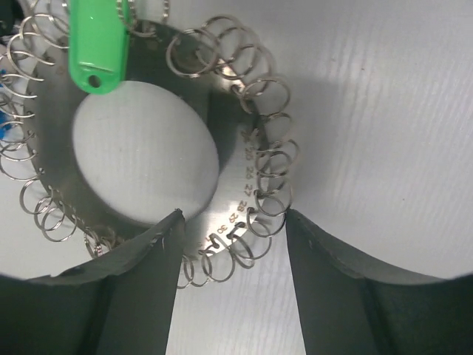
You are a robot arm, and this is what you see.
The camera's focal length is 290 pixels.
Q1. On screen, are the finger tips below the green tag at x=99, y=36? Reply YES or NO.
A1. YES

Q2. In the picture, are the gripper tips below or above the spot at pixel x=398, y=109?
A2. below

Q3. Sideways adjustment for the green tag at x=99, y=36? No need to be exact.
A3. 0.06 meters to the left

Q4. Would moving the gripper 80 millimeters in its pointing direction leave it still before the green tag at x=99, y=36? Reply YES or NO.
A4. NO

